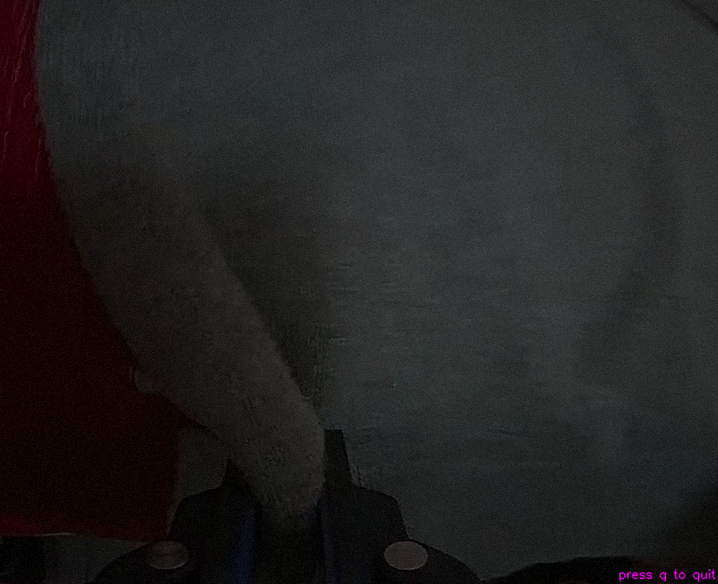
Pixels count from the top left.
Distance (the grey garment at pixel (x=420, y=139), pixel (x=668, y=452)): 5.2 inches
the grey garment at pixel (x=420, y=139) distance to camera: 5.4 inches
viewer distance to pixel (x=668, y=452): 6.5 inches
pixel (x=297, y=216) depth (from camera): 4.7 inches
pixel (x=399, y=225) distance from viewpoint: 5.0 inches
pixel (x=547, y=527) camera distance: 5.8 inches
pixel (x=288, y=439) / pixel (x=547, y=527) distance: 3.8 inches
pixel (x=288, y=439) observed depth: 3.8 inches
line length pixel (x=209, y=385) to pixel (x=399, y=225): 2.3 inches
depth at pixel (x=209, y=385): 3.8 inches
